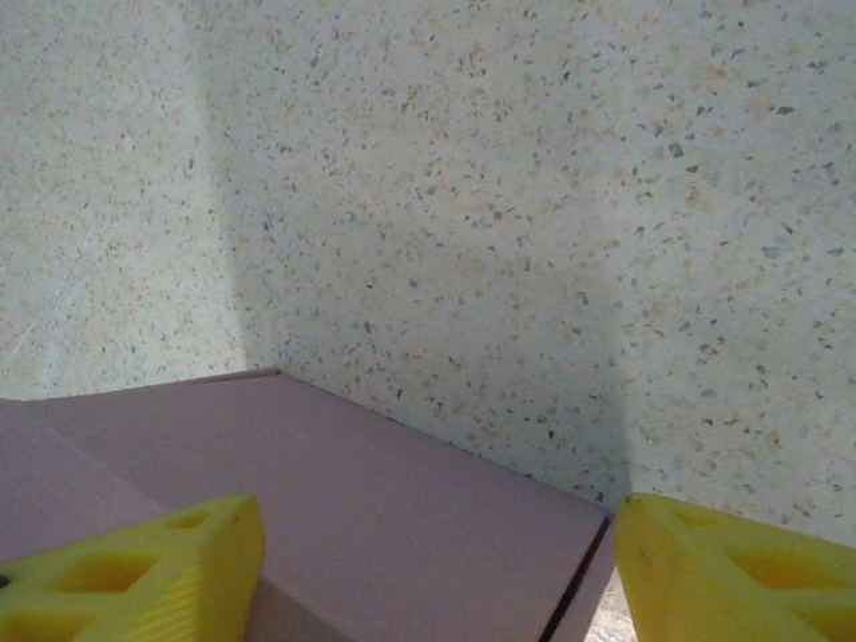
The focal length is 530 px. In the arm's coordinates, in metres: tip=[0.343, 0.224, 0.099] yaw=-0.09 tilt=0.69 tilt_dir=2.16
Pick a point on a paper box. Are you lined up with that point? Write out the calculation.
Paper box: at (333, 482)
Spot straight below the gripper: (562, 444)
Offset right in the picture ≈ -0.044 m
Offset up in the picture ≈ -0.003 m
Picture right, in the arm's axes = (cos(yaw), sin(yaw)) = (cos(-0.09), sin(-0.09)) = (0.996, -0.090)
Picture up, in the arm's axes = (-sin(yaw), cos(yaw)) = (0.090, 0.996)
Move = offset right × picture right + offset up × picture up = -0.044 × (0.996, -0.090) + (-0.003) × (0.090, 0.996) = (-0.044, 0.001) m
Goal = tip + move = (0.343, 0.224) + (-0.044, 0.001) = (0.299, 0.225) m
Distance to move = √((-0.044)² + 0.001²) = 0.044 m
Lined up (within 0.02 m)? 0.044 ≥ 0.02, so no
